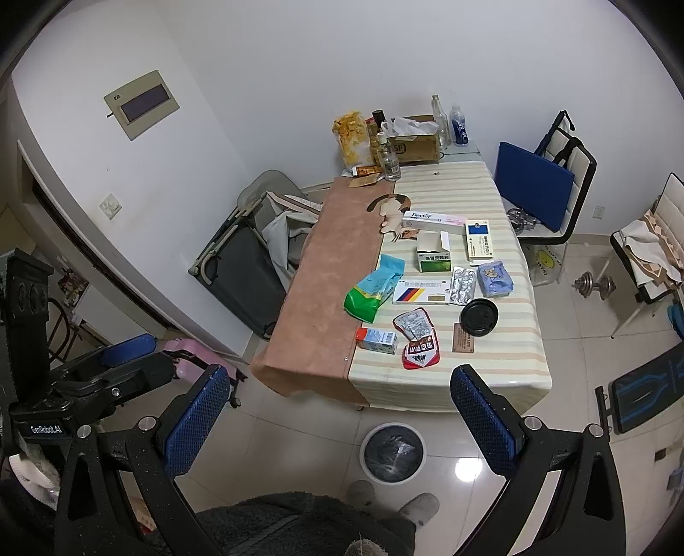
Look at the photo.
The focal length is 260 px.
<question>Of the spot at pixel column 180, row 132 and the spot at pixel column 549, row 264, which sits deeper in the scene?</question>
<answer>The spot at pixel column 549, row 264.</answer>
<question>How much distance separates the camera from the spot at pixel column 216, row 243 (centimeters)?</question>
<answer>Approx. 126.4 cm.</answer>
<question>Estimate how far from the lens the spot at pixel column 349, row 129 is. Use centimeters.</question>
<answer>Approx. 103.5 cm.</answer>
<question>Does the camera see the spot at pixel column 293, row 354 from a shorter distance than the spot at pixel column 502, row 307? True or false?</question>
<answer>False.</answer>
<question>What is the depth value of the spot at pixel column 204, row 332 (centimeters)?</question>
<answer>Approx. 135.9 cm.</answer>
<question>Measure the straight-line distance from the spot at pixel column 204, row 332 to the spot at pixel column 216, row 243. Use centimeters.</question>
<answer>Approx. 50.9 cm.</answer>
